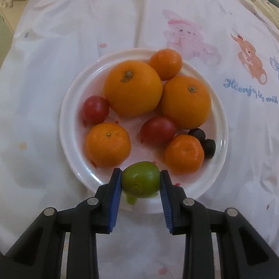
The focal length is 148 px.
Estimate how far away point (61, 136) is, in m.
0.132
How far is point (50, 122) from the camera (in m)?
0.143
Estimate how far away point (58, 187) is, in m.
0.134
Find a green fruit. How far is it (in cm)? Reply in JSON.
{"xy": [140, 182], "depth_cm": 10.6}
